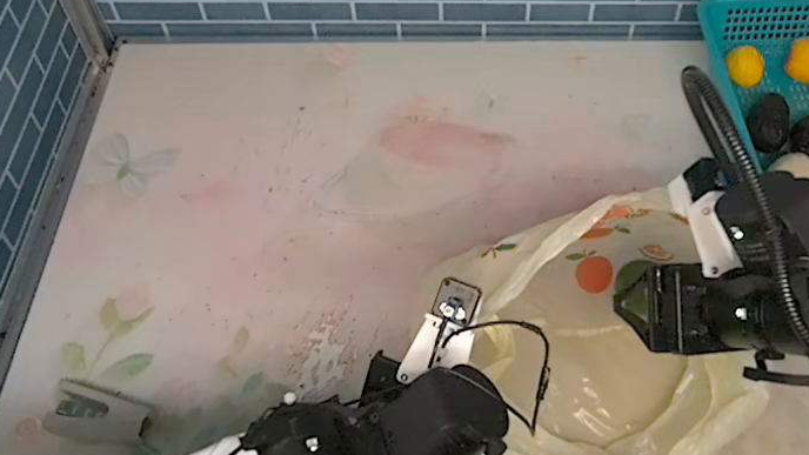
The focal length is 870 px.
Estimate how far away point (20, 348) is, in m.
0.944
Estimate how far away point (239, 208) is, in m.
1.068
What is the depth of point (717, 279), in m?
0.647
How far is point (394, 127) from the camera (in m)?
1.144
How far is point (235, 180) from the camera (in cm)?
109.0
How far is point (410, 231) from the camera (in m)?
1.054
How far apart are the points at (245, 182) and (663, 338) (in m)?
0.617
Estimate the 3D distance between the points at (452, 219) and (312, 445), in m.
0.517
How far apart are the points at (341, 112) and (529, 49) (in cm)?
28.5
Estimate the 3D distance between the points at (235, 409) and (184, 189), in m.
0.306
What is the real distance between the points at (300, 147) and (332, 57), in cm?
16.4
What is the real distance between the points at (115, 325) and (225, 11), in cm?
47.8
